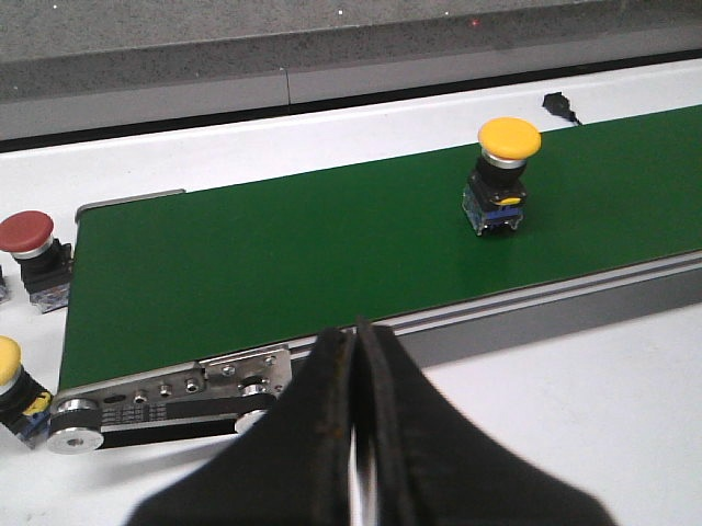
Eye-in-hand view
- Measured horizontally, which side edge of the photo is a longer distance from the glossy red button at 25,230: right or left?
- Right.
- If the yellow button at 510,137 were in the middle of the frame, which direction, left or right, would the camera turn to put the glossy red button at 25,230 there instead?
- Left.
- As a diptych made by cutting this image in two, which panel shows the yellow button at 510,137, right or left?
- Right.
